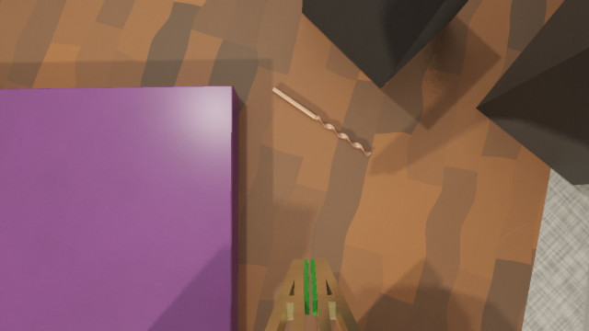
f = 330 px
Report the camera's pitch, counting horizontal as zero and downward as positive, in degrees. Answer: 83°
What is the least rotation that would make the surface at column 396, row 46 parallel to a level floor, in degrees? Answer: 90°
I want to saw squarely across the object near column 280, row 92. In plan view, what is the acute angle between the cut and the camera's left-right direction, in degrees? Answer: 54°
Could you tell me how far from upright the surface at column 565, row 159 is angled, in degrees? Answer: 0°
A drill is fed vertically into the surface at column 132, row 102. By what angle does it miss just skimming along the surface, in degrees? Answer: 90°
